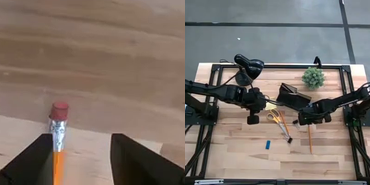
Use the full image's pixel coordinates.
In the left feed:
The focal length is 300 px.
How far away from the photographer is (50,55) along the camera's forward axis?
11.3 cm

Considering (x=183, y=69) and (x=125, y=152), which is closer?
(x=125, y=152)

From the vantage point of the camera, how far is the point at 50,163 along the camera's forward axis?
0.086m

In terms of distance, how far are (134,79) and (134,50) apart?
0.44 inches

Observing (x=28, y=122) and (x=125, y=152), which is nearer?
(x=125, y=152)

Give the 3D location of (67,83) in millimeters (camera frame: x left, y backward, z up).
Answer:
(10, -118, 4)

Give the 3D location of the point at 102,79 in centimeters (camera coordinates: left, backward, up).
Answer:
(-0.4, -11.8, 0.5)

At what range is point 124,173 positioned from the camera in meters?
0.091

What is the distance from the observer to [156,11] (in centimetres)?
10.8

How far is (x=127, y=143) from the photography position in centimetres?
9.7

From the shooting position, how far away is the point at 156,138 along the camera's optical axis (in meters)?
0.128

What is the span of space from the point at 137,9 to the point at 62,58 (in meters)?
0.032

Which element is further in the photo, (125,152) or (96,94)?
(96,94)

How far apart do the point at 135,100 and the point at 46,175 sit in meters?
0.053

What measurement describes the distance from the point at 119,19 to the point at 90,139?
0.166 ft

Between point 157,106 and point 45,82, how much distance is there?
45mm

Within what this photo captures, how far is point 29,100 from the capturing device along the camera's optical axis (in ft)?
0.395

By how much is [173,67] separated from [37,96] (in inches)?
2.11

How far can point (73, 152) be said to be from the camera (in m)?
0.129

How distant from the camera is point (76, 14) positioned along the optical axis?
0.108 meters

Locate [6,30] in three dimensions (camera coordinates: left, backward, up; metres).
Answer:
(0.033, -0.110, 0.023)
